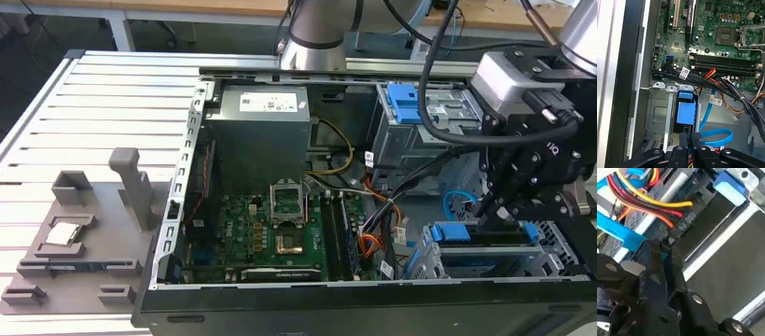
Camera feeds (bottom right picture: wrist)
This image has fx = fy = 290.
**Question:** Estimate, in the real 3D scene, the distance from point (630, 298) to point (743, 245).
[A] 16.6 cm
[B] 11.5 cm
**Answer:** [A] 16.6 cm

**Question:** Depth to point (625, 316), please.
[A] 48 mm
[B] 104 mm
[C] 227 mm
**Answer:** [B] 104 mm

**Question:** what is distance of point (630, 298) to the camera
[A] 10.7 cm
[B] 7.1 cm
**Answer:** [A] 10.7 cm

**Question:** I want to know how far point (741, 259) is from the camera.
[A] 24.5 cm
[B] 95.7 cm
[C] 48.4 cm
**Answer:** [A] 24.5 cm

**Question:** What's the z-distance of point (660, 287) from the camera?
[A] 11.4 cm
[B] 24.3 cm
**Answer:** [A] 11.4 cm

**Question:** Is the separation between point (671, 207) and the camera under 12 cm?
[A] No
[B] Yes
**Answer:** [A] No

